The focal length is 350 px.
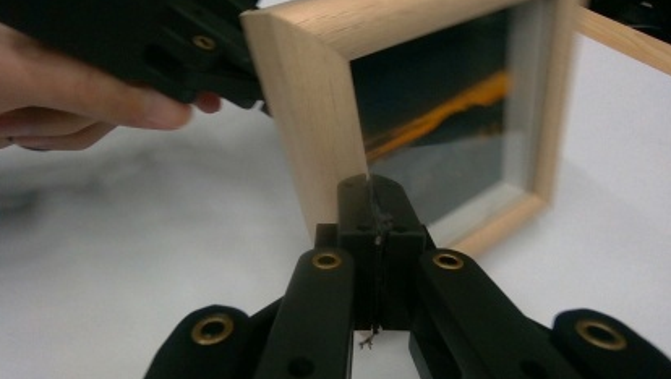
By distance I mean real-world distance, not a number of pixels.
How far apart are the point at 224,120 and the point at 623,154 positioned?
25.5 cm

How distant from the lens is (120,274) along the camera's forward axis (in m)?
0.17

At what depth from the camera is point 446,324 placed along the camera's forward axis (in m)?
0.06

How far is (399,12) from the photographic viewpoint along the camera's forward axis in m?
0.09

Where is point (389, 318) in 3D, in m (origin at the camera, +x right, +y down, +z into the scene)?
(0.013, 0.030, 0.082)

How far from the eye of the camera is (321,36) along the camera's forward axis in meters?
0.08

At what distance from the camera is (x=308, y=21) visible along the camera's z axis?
0.266ft

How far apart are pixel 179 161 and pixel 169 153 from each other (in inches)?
0.41

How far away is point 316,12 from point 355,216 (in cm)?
4.9

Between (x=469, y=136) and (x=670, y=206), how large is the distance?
0.14m

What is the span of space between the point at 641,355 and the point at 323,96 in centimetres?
7.7

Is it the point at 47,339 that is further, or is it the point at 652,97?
the point at 652,97

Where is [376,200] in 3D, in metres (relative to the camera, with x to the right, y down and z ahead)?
(0.011, 0.003, 0.093)

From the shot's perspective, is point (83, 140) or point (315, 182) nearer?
point (315, 182)

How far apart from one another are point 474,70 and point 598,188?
12.4cm

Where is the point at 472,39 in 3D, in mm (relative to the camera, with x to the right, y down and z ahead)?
(48, -53, 123)

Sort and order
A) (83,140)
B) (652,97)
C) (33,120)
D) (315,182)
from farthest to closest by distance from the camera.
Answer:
(652,97) → (83,140) → (33,120) → (315,182)

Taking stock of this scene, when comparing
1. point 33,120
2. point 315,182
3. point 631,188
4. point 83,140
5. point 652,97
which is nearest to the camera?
point 315,182

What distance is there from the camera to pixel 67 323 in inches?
6.00

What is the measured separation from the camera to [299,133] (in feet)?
0.30

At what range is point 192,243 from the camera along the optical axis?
177 millimetres

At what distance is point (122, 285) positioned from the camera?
0.16 meters

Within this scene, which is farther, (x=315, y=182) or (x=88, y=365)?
(x=88, y=365)
